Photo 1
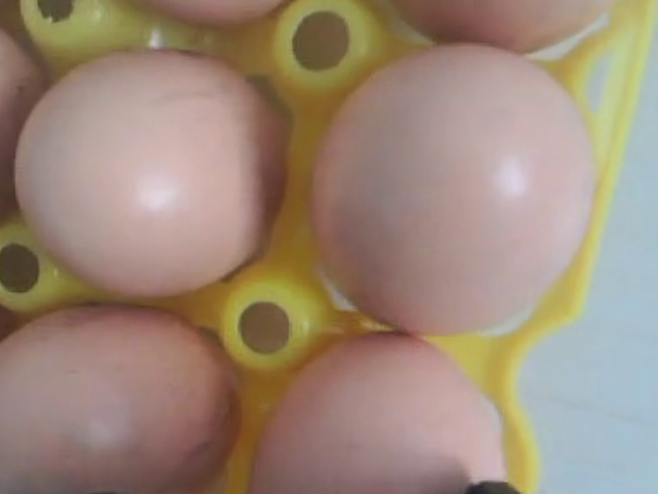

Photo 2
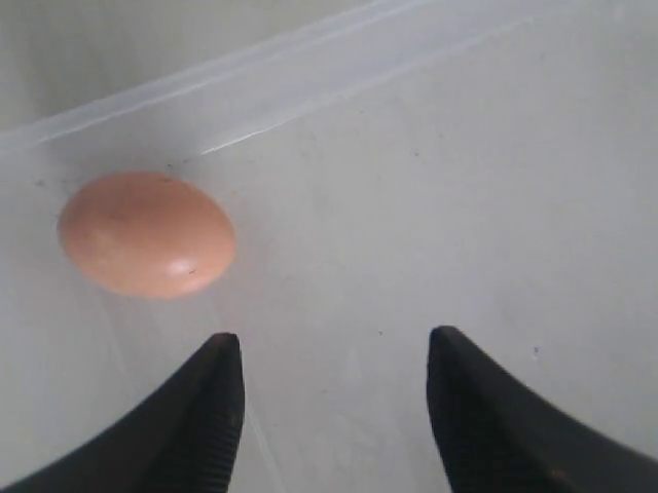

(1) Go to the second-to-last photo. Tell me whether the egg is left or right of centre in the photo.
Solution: right
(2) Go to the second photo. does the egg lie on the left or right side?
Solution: left
